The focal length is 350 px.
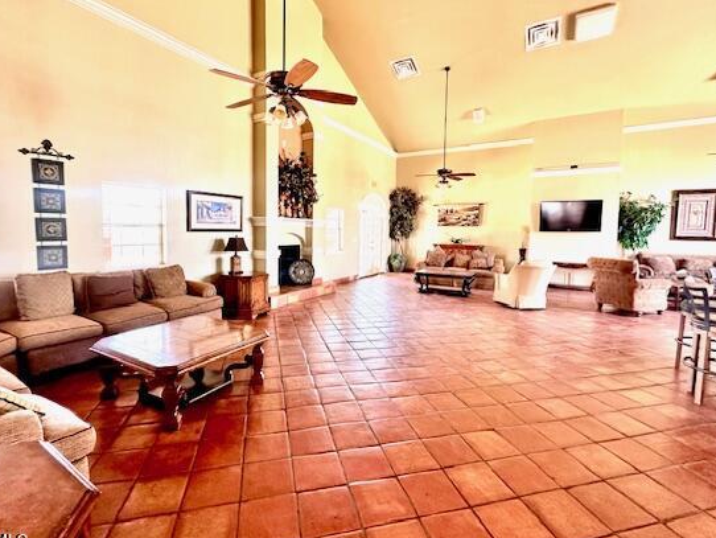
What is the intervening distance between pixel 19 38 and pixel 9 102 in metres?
0.63

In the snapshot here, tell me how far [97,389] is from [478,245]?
8.94m

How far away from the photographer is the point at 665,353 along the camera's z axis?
4.16 metres

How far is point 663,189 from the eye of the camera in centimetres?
780

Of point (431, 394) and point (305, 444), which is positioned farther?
point (431, 394)

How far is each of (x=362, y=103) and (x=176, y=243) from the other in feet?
20.4

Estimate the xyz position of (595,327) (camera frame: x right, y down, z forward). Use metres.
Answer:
(3.41, 0.82, 5.26)

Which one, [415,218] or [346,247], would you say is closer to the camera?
[346,247]

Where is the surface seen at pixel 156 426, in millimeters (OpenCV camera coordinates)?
(-1389, 1072, 2409)

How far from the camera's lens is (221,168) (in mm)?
5356

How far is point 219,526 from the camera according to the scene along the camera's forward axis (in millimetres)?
1641

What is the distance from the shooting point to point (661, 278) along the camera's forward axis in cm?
614

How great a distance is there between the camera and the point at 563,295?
7823 mm

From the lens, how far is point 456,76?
23.8ft

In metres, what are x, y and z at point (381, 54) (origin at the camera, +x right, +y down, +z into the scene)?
(0.47, -4.48, 7.13)

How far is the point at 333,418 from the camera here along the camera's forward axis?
8.45 ft

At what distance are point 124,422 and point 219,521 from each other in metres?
1.26

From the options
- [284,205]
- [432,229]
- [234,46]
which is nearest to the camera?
[234,46]

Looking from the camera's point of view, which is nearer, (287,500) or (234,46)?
(287,500)

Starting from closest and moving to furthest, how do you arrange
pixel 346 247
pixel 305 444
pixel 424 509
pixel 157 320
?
pixel 424 509 < pixel 305 444 < pixel 157 320 < pixel 346 247

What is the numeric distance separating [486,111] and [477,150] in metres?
1.55

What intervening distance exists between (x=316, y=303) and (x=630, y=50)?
6.97m

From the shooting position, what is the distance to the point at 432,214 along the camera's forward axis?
10.4 metres
